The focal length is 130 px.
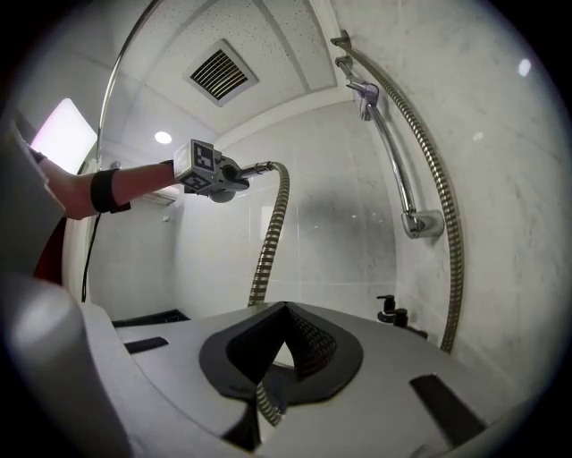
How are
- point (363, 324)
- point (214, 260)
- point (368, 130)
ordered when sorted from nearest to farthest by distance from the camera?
point (363, 324)
point (368, 130)
point (214, 260)

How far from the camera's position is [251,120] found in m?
0.642

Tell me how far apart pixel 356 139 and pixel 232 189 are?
1.677 feet

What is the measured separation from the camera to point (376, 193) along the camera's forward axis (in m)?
0.407

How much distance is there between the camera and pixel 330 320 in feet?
0.256

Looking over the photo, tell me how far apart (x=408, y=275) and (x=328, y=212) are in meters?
0.318

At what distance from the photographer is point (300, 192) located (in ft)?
1.727

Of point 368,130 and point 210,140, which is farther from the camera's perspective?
point 210,140

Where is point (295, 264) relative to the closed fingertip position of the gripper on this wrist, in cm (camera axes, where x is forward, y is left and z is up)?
(39.8, -3.7, -6.8)

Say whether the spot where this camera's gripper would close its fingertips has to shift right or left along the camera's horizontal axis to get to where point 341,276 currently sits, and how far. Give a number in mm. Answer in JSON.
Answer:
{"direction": "right", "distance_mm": 192}

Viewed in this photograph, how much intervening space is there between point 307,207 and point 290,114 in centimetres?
53.5

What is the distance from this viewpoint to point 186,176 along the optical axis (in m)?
0.226

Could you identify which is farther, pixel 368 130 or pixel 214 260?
pixel 214 260

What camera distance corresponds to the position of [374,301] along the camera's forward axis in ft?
1.232

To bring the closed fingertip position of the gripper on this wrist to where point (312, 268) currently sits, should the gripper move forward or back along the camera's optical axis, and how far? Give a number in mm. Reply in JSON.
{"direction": "forward", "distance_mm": 370}

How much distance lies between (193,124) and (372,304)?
4.140ft

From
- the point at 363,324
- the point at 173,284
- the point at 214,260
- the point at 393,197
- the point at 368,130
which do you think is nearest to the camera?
the point at 363,324

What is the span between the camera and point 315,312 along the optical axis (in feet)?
0.297

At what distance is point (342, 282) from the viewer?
427 millimetres

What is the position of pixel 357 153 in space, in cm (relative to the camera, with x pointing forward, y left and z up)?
(44.4, -26.9, 30.6)

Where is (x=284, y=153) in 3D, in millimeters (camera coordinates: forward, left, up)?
(579, 13, 371)

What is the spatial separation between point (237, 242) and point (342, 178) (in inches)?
21.53

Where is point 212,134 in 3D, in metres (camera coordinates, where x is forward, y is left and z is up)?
(0.709, 0.498, 0.649)

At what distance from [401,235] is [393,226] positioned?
7.2cm

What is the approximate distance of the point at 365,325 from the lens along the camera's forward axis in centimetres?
6.7

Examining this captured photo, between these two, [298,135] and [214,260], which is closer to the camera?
[298,135]

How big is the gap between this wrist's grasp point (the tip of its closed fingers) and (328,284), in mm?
393
